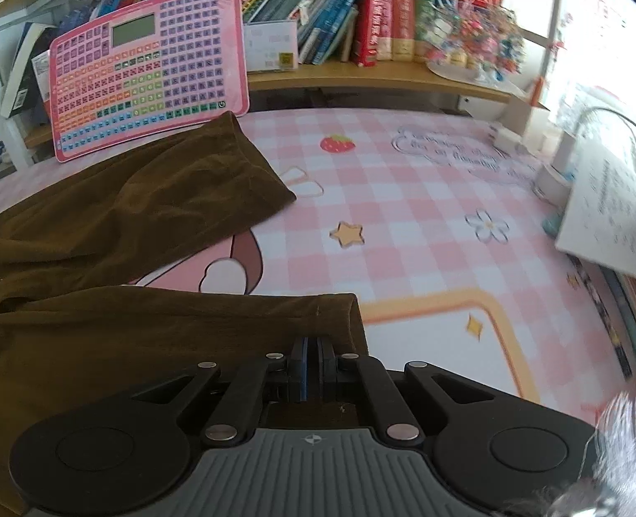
Estimate, in the real 3D scene, the distance from the spot at pixel column 101, row 293 to the spot at pixel column 267, row 58. [centimetres] Format: JSON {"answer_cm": 39.0}
Does the camera see the spot at pixel column 101, row 293 at a greater distance than the spot at pixel column 360, row 268? Format: JSON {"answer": false}
Is the gap between the camera and the spot at pixel column 180, row 176 smaller than 10 cm? Format: JSON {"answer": false}
Distance of the spot at pixel column 267, row 58 from the lens? [centimetres] Format: JSON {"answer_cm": 37.8}
the depth at the spot at pixel column 219, row 450? [centimetres] Format: JSON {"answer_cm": 4.8}
Check whether the distance from the camera to the spot at pixel column 557, row 194 exceeds 50 cm. Format: JSON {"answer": false}
What is the distance between the camera and the spot at pixel column 80, row 110? [centimetres] Format: JSON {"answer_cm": 31.5}
